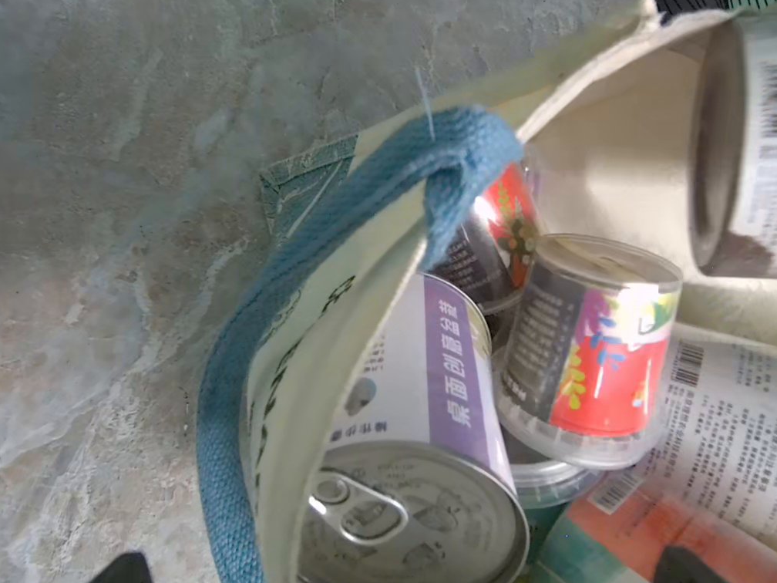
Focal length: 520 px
How far does the red label at (594, 352) lie from the point of view of this shot? Answer in millimeters. -> 182 mm
The gripper needs to line up with the red label at (594, 352); what side-to-side move does that take? Answer in millimeters. -> right by 68 mm
To get my fingers lined up with the pull-tab lid at (417, 522), which way and how far do I move sideways? Answer in millimeters. -> right by 4 mm
